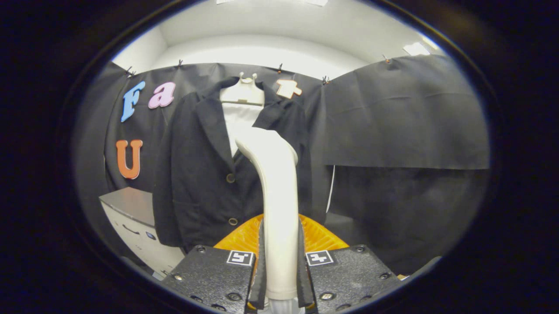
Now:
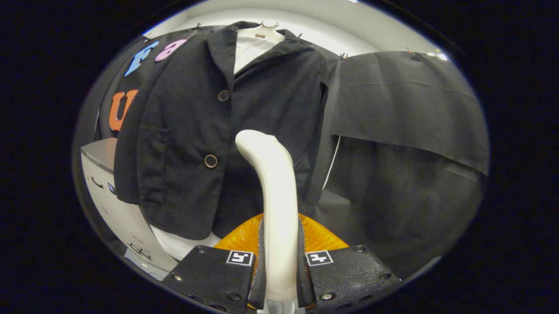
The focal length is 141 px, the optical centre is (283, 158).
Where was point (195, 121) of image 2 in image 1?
[216, 198]
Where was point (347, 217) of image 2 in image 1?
[352, 232]
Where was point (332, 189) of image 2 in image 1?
[335, 211]
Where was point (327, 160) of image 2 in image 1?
[325, 189]
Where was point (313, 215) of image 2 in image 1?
hidden
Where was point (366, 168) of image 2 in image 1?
[361, 189]
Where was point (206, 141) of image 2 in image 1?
[228, 210]
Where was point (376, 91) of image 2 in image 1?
[359, 117]
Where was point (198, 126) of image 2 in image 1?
[219, 201]
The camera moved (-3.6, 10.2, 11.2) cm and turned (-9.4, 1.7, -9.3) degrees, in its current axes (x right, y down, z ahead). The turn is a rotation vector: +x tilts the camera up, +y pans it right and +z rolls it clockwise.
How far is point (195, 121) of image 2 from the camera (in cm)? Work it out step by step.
Match in image 1: (216, 198)
Lens distortion: too large to triangulate
Estimated depth ≈ 19.0 cm
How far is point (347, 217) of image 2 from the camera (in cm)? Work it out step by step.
Match in image 1: (352, 232)
Lens distortion: too large to triangulate
Estimated depth ≈ 71.4 cm
